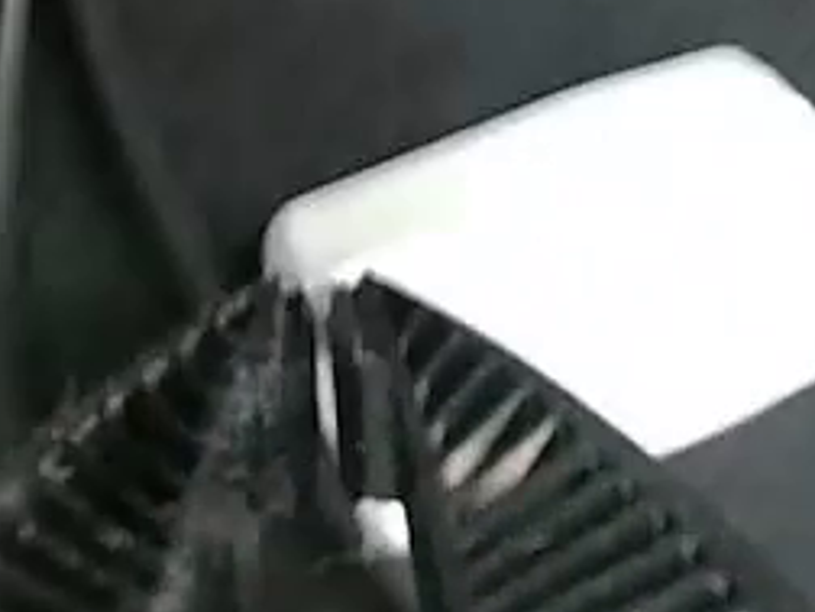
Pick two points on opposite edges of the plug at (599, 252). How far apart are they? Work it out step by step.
Real span ~ 3.8 cm
Edge pixels: (539, 103), (678, 448)
Span in the image = sqrt((678 - 539)**2 + (448 - 103)**2) = 372 px
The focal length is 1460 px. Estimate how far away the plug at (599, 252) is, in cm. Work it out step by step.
Depth = focal length * real span / span in the image = 1460 * 3.8 / 372 = 14.9 cm
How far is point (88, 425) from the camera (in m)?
0.108
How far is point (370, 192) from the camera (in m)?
0.138
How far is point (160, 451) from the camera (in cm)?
10.9
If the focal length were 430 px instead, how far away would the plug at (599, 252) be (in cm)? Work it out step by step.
Depth = focal length * real span / span in the image = 430 * 3.8 / 372 = 4.4 cm
